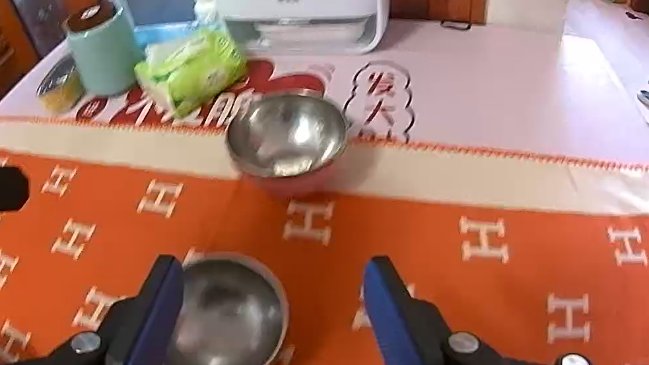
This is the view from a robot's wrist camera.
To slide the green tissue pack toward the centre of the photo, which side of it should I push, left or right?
Left.

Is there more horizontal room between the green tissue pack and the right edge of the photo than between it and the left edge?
Yes.

